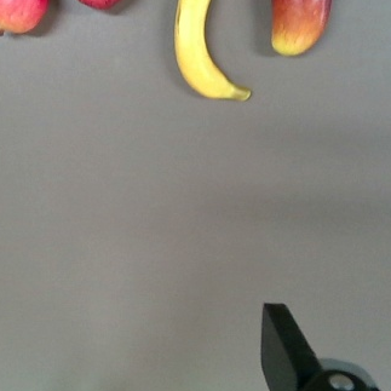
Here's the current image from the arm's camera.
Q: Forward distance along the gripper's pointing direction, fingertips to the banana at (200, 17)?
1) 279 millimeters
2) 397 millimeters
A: 2)
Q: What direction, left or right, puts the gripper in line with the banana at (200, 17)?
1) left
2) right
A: 2)
